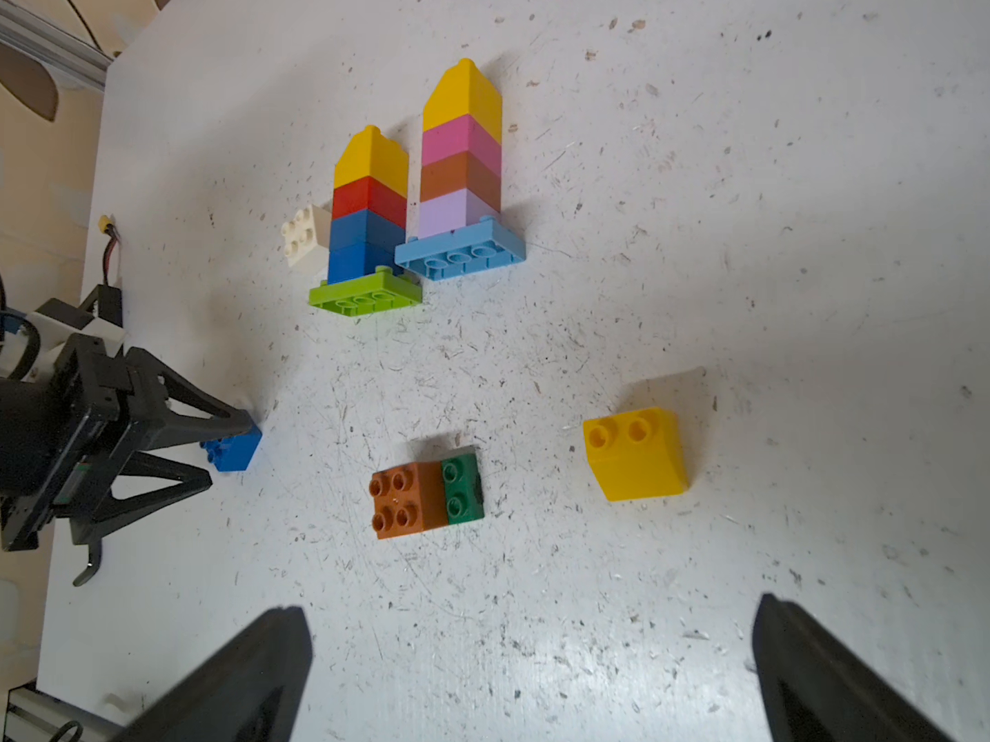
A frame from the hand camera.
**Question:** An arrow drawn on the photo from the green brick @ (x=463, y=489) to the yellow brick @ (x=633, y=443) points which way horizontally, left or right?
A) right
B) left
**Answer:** A

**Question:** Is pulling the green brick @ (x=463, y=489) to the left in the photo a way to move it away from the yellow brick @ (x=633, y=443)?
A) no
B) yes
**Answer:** B

